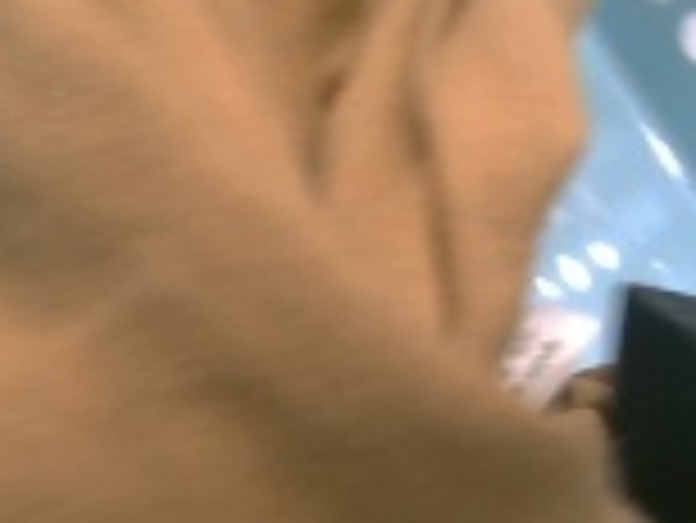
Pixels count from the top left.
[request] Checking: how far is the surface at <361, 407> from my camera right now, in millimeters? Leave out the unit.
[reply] 72
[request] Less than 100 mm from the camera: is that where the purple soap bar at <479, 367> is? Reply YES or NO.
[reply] not visible
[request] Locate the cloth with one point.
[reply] <252, 388>
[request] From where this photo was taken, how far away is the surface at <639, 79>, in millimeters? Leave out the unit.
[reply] 202
